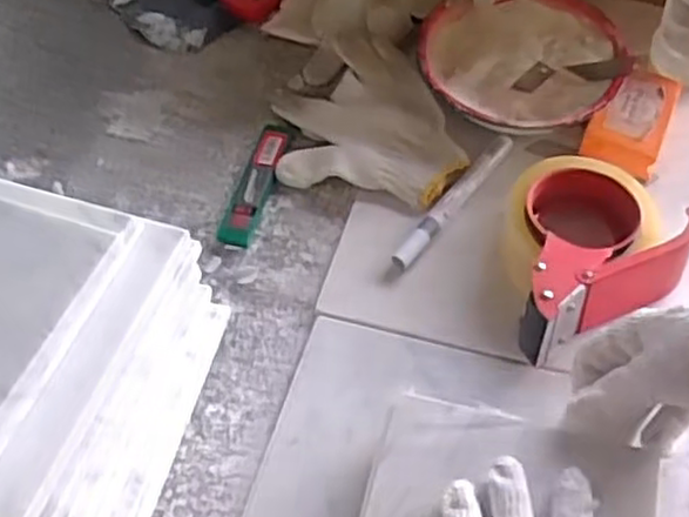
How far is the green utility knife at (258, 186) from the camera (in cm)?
63.7
